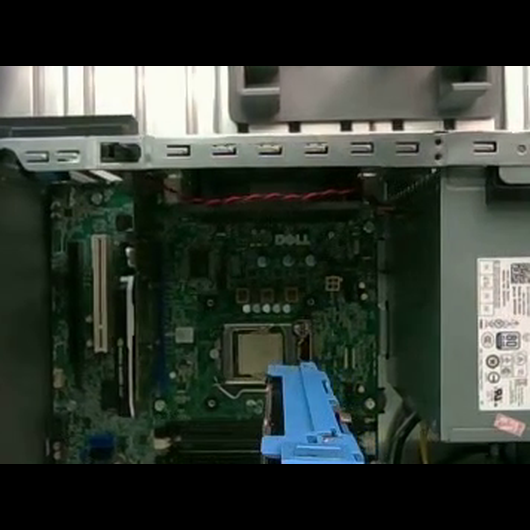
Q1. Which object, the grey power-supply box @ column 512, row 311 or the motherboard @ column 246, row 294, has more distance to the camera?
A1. The motherboard, it's more distant.

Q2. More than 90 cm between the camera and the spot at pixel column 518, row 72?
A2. no

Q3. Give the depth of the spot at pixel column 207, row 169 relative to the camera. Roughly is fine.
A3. Somewhere near 29 cm.

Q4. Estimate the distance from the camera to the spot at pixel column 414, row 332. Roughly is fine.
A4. The spot at pixel column 414, row 332 sits about 36 cm away.

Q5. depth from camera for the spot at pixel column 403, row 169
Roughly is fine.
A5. About 30 cm from the camera.

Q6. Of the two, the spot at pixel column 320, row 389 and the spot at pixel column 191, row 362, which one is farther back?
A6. My answer is the spot at pixel column 191, row 362.

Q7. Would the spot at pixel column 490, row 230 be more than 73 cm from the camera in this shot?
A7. no

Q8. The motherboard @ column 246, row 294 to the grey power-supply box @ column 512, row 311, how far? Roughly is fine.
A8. approx 20 cm

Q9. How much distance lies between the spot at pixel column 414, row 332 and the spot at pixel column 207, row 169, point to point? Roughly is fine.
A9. Around 16 cm.

